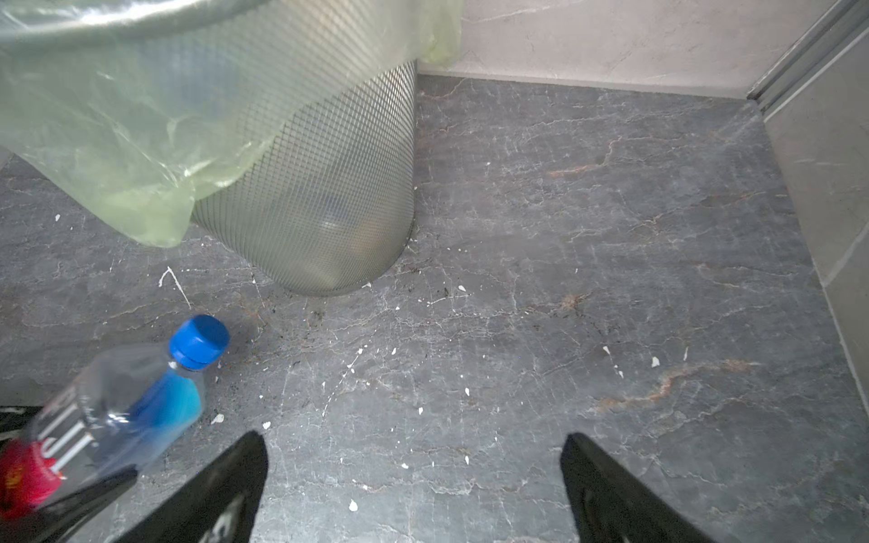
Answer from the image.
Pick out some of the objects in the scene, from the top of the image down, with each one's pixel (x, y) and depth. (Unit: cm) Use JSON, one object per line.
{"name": "green plastic bag", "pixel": [140, 112], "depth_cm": 11.1}
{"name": "metal mesh trash can", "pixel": [329, 208], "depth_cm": 21.4}

